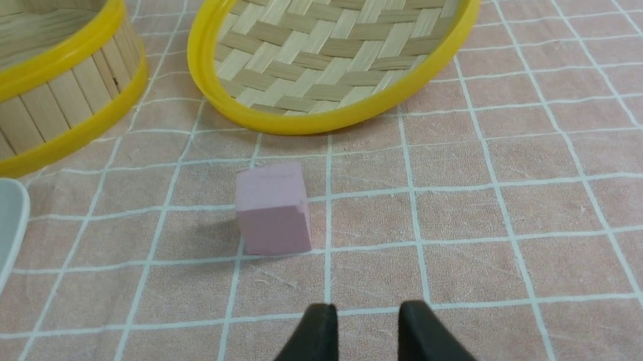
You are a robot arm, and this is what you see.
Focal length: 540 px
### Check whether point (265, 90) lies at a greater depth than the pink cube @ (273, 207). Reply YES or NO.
YES

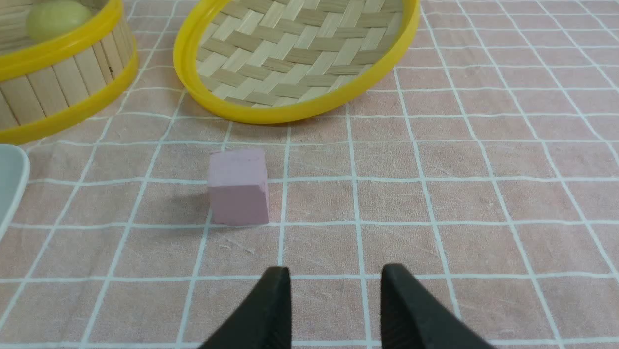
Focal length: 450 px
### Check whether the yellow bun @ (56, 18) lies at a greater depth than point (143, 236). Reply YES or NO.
YES

